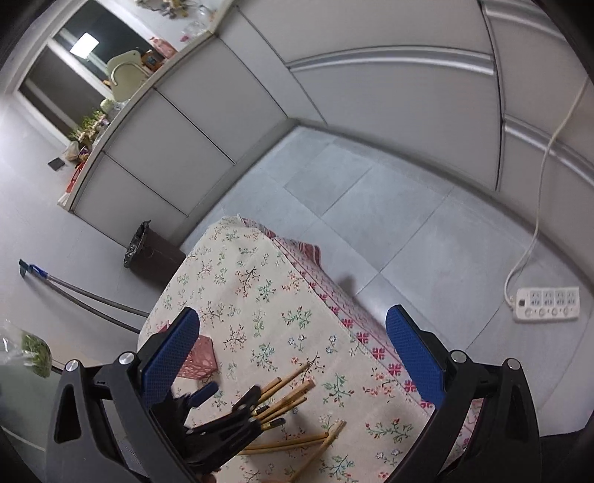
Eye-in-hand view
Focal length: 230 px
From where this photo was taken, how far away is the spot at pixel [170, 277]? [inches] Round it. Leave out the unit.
44

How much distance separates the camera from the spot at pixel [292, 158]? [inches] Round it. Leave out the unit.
42

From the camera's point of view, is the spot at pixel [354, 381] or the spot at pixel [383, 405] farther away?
spot at pixel [354, 381]

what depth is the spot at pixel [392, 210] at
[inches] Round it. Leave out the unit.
24

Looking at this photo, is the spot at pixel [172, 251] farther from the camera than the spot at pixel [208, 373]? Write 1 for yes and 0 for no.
1

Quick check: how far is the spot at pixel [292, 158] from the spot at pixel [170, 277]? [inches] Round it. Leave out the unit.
35

